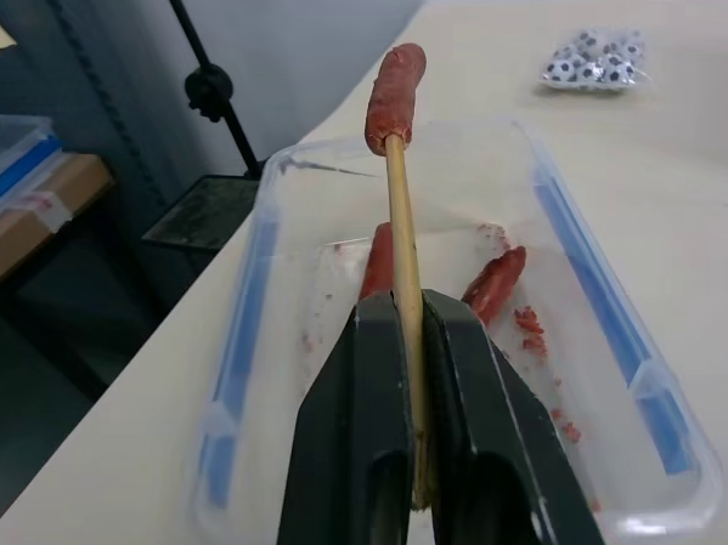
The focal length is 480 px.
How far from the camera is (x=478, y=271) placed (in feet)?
0.876

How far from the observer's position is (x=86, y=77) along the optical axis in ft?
2.476

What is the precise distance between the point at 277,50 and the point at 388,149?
2.511 feet

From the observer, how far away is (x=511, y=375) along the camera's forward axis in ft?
0.224

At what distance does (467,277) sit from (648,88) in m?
0.255

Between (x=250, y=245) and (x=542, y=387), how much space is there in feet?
0.591

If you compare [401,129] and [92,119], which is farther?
[92,119]

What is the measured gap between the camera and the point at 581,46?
0.426 m

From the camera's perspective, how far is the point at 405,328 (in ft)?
0.275

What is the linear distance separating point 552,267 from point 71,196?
32.84 inches

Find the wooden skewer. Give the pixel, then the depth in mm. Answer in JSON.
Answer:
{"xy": [404, 265], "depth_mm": 96}

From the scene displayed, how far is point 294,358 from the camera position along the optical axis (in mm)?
246

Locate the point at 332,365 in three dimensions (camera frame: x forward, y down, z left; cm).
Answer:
(7.3, 1.4, 0.5)

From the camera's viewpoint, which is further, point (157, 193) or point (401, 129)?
point (157, 193)

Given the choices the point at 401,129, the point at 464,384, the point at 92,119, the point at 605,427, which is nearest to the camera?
the point at 464,384

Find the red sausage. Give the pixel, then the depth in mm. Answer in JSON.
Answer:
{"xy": [393, 95], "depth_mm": 147}

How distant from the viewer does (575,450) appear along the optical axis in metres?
0.184

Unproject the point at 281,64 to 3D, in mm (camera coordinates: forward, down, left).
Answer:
(815, -354, 142)

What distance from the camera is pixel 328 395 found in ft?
0.222
